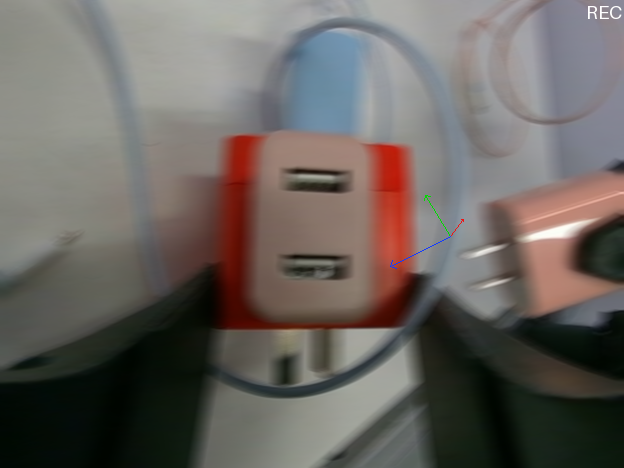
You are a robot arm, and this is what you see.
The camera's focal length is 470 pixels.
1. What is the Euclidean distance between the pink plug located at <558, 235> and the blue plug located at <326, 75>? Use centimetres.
9.5 cm
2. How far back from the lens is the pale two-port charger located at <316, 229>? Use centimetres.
12.2 cm
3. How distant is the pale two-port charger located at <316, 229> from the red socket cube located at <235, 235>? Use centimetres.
2.9 cm
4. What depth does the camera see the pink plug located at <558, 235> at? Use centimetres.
14.9 cm
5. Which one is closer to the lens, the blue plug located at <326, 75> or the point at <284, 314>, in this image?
the point at <284, 314>
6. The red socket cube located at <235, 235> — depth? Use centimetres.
13.8 cm
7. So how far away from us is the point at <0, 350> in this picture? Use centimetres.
13.3 cm
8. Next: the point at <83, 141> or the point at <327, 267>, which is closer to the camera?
the point at <327, 267>
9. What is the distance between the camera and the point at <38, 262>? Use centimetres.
14.0 cm
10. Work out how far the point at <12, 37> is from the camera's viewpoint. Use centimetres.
13.8 cm
